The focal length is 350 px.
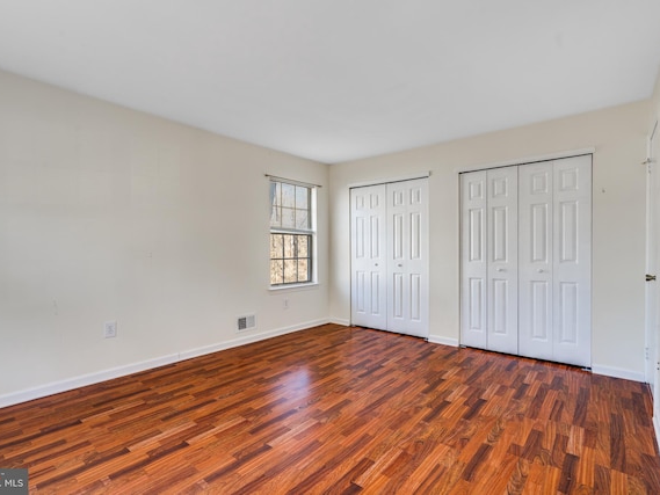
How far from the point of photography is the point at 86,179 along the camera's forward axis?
2894mm

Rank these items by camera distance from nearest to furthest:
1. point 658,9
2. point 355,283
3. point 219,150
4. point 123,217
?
point 658,9
point 123,217
point 219,150
point 355,283

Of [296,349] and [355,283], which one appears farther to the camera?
[355,283]

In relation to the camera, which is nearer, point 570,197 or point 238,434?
point 238,434

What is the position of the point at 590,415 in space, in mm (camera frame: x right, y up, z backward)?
(1783, -1152, -2461)

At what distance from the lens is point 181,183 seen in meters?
3.56

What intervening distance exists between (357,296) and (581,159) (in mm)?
3067

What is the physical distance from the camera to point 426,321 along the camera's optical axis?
4480 millimetres

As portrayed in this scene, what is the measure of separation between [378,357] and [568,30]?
3061 millimetres

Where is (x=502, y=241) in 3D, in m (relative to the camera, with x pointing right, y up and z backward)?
(1.87, 0.06, -3.87)

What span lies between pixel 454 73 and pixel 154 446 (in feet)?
10.4

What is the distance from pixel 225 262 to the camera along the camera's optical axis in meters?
3.98

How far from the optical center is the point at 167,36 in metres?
2.09

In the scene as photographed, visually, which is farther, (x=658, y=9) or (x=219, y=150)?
(x=219, y=150)

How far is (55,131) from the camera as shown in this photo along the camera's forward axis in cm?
274

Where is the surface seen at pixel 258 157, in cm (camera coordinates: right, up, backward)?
(-90, 113, -434)

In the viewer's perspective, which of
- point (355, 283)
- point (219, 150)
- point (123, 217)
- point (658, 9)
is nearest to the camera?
point (658, 9)

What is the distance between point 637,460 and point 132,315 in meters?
3.74

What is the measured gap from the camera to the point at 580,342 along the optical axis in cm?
343

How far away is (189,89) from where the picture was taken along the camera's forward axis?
280cm

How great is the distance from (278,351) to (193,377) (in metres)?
1.01

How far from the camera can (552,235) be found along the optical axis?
11.7 ft

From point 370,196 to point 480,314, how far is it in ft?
6.86
